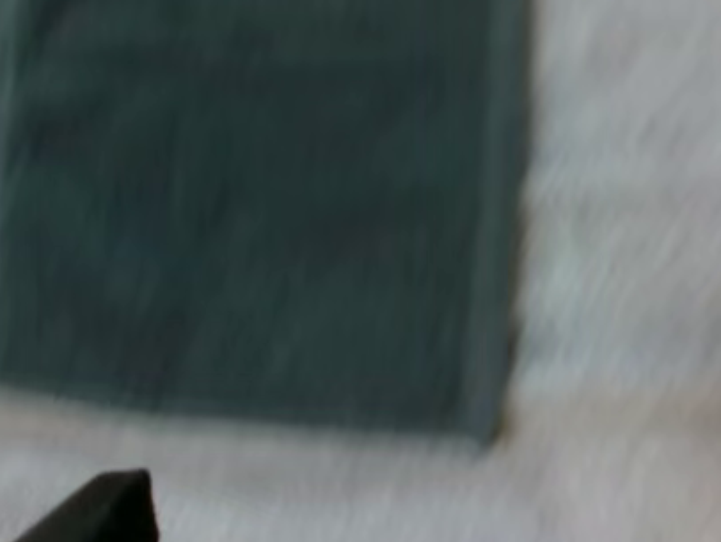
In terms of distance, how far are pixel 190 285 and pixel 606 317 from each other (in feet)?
0.491

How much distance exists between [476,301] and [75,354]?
6.27 inches

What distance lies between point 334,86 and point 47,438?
173mm

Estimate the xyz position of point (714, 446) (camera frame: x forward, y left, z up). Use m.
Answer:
(0.331, -0.109, -0.054)

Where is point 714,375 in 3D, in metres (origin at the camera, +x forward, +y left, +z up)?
(0.333, -0.110, -0.033)

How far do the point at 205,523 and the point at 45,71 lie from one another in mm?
183

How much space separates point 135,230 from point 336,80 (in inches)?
3.77

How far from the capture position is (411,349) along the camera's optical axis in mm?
360

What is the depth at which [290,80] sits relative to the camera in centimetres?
38.5

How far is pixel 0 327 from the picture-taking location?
0.430 m

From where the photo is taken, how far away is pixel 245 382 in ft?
1.261

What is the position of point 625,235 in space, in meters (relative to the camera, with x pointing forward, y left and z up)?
(0.348, -0.086, 0.012)

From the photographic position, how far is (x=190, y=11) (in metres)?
0.405

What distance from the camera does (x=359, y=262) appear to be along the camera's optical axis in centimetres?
36.9

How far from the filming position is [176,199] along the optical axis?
0.401 meters

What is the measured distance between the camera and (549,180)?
0.358 meters

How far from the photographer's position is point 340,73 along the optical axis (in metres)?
0.377

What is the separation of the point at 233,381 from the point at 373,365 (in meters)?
0.055
